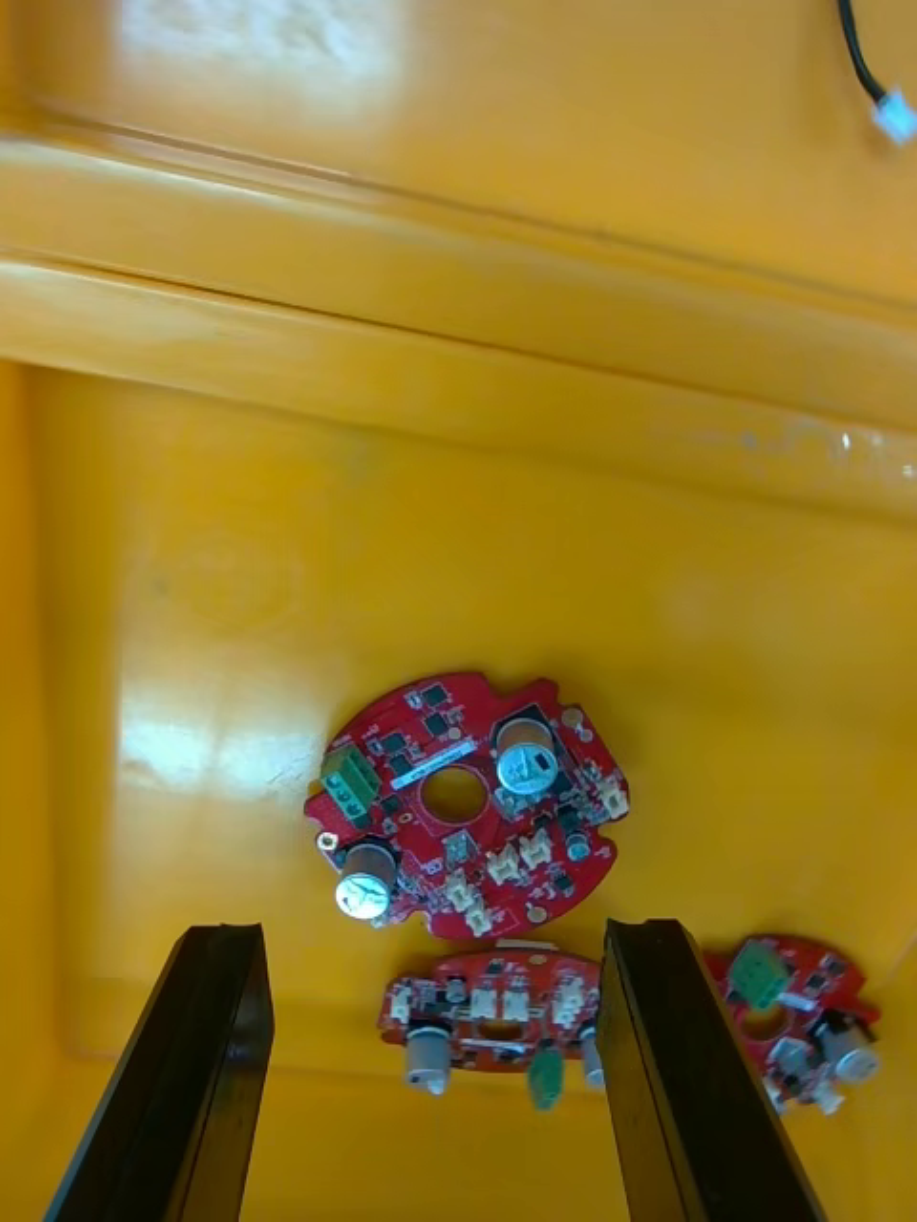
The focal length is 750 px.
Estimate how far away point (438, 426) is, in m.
0.119
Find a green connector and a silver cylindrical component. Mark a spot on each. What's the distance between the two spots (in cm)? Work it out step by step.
Green connector: at (352, 783), depth ≈ 21.0 cm
Silver cylindrical component: at (367, 881), depth ≈ 21.6 cm
Offset across the image ≈ 3.0 cm
Depth offset = 21.6 - 21.0 = 0.6 cm
Total distance = sqrt(offset across the image^2 + depth offset^2) = sqrt(3.0^2 + 0.6^2) = 3.1 cm
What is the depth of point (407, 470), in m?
0.185
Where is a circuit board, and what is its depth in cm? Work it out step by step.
Location: (514, 863)
Opposite edges: (395, 862), (587, 720)
Size in pixels = sqrt((587 - 395)^2 + (862 - 720)^2) = 239 px
Actual size ≈ 7.3 cm
Distance from the camera = focal length * actual size / size in pixels = 750 * 7.3 / 239 = 22.9 cm
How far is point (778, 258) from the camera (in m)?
0.167
